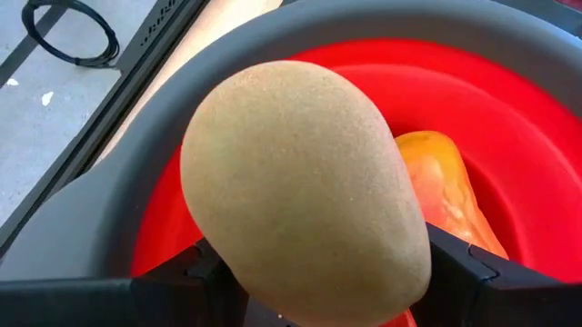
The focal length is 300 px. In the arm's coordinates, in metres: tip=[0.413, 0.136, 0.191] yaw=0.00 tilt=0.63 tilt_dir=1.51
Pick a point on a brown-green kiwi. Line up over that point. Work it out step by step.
Brown-green kiwi: at (305, 190)
Going straight down, the gripper lands at: (320, 217)
Error right in the picture ≈ -0.009 m
Error up in the picture ≈ 0.000 m
Picture right, in the arm's axes = (cos(yaw), sin(yaw)) = (cos(0.00), sin(0.00)) = (1.000, 0.000)
Picture up, in the arm's axes = (-sin(yaw), cos(yaw)) = (0.000, 1.000)
Move = error right × picture right + error up × picture up = -0.009 × (1.000, 0.000) + 0.000 × (0.000, 1.000) = (-0.009, 0.000) m
New position = tip + move = (0.413, 0.136) + (-0.009, 0.000) = (0.404, 0.136) m
Distance to move = √((-0.009)² + 0.000²) = 0.009 m
Lined up to begin with (within 0.02 m)? 0.009 < 0.02, so yes
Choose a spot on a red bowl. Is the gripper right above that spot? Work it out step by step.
Red bowl: at (536, 155)
Going straight down, the gripper lands at: (320, 217)
Error right in the picture ≈ 0.094 m
Error up in the picture ≈ 0.027 m
Picture right, in the arm's axes = (cos(yaw), sin(yaw)) = (cos(0.00), sin(0.00)) = (1.000, 0.000)
Picture up, in the arm's axes = (-sin(yaw), cos(yaw)) = (0.000, 1.000)
Move = error right × picture right + error up × picture up = 0.094 × (1.000, 0.000) + 0.027 × (0.000, 1.000) = (0.094, 0.027) m
New position = tip + move = (0.413, 0.136) + (0.094, 0.027) = (0.507, 0.163) m
Distance to move = √(0.094² + 0.027²) = 0.098 m
Lined up (within 0.02 m)? 0.098 ≥ 0.02, so no
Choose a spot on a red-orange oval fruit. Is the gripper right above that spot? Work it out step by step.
Red-orange oval fruit: at (446, 196)
Going straight down, the gripper lands at: (320, 217)
Error right in the picture ≈ 0.050 m
Error up in the picture ≈ 0.009 m
Picture right, in the arm's axes = (cos(yaw), sin(yaw)) = (cos(0.00), sin(0.00)) = (1.000, 0.000)
Picture up, in the arm's axes = (-sin(yaw), cos(yaw)) = (0.000, 1.000)
Move = error right × picture right + error up × picture up = 0.050 × (1.000, 0.000) + 0.009 × (0.000, 1.000) = (0.050, 0.009) m
New position = tip + move = (0.413, 0.136) + (0.050, 0.009) = (0.463, 0.145) m
Distance to move = √(0.050² + 0.009²) = 0.051 m
Lined up (within 0.02 m)? 0.051 ≥ 0.02, so no
